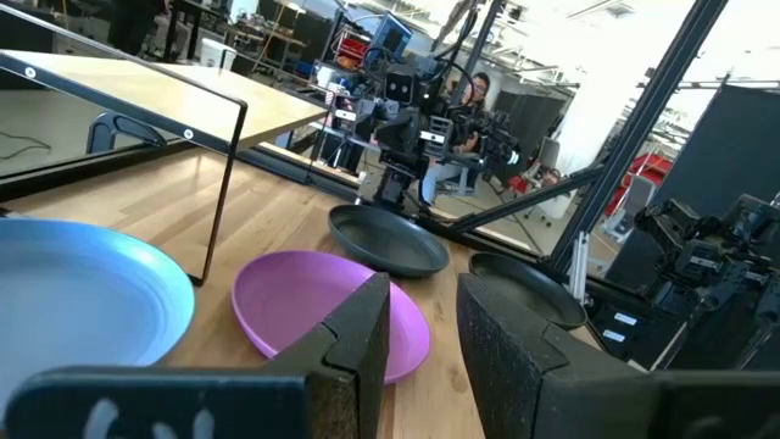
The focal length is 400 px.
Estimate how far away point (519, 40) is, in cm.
425.3
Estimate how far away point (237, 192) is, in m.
0.603
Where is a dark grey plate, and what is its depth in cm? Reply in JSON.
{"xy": [516, 279], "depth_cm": 70.4}
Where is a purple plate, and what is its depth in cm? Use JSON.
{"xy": [294, 285], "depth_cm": 43.1}
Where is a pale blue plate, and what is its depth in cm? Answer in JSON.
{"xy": [99, 298], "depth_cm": 30.8}
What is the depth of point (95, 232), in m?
0.337
